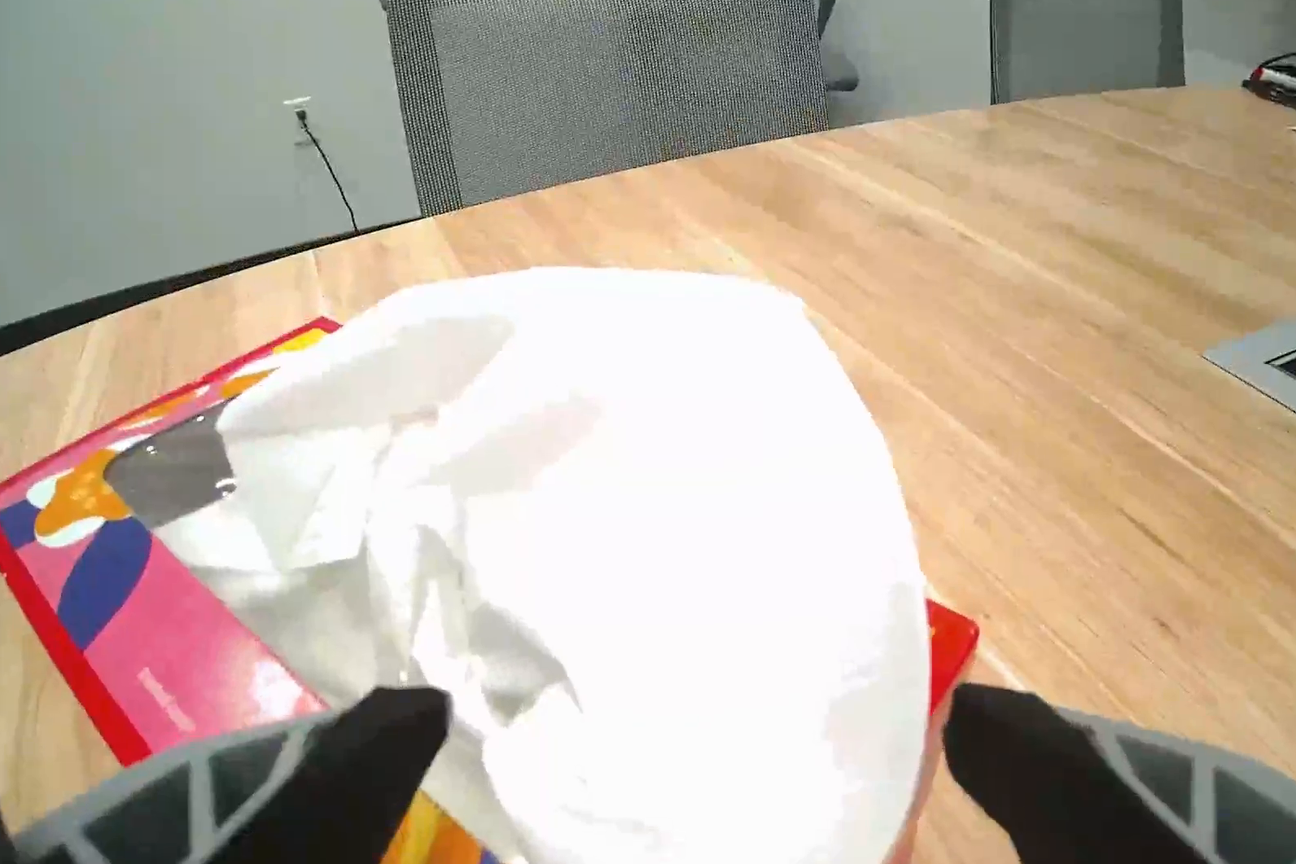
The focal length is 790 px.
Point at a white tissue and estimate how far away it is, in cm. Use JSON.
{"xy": [591, 502], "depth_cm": 13.0}
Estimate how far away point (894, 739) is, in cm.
9.5
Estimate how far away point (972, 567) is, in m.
0.324
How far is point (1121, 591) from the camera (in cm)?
31.1
